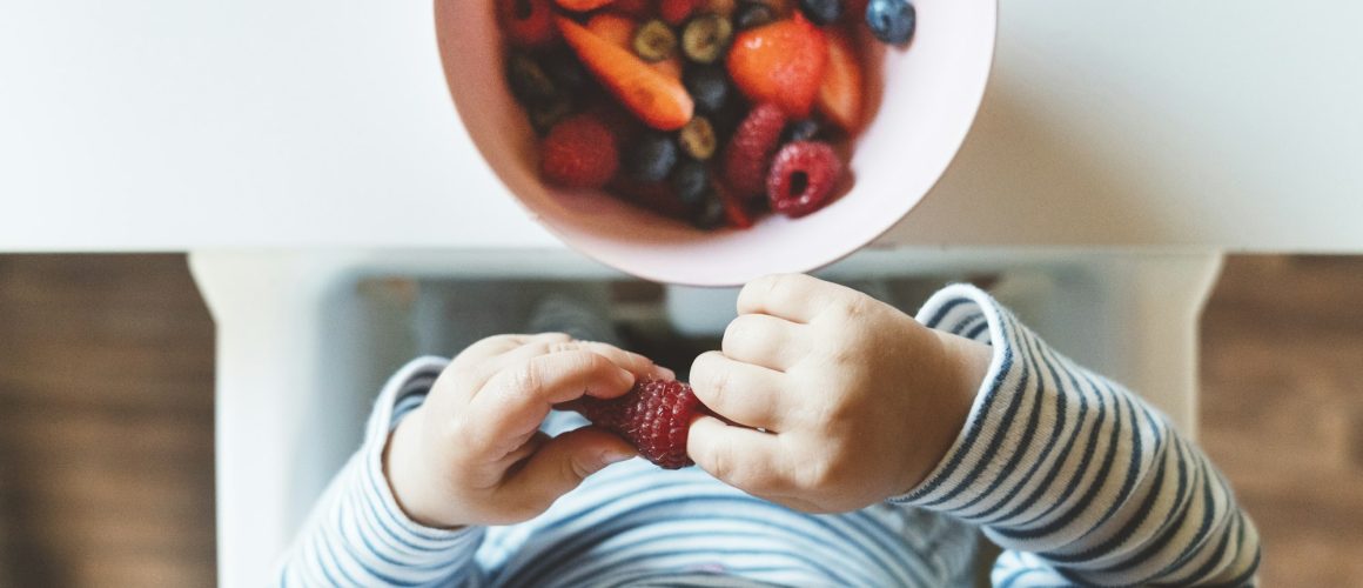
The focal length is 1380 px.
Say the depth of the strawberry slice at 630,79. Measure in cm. 29.9
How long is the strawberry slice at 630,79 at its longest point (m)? 0.036
